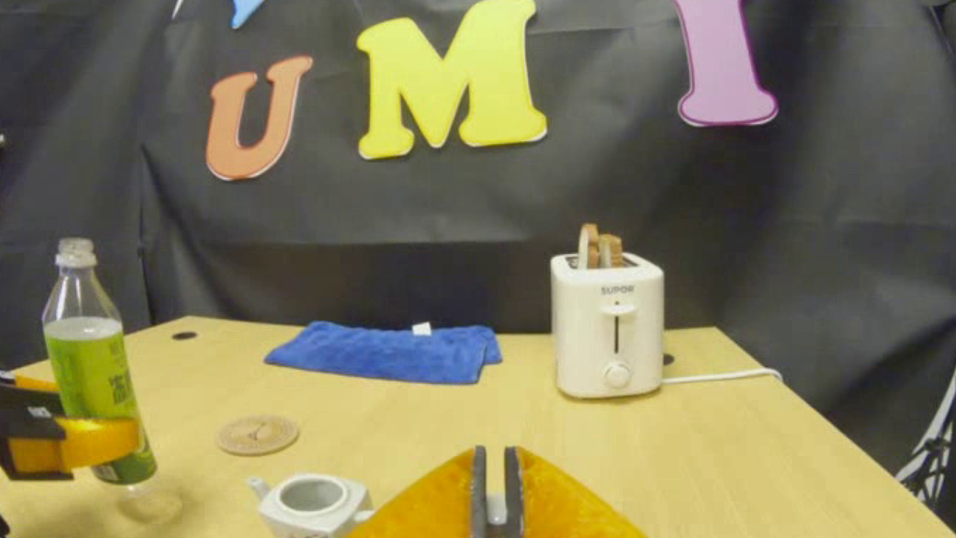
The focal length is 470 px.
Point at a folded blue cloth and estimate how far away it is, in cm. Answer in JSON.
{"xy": [386, 352], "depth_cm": 69.1}
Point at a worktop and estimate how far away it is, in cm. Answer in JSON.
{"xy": [725, 468], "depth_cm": 33.6}
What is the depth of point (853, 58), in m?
0.517
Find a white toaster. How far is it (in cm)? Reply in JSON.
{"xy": [606, 322], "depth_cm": 50.5}
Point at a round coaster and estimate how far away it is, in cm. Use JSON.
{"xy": [257, 432], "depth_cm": 42.3}
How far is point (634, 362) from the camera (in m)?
0.509
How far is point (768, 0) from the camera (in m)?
0.539
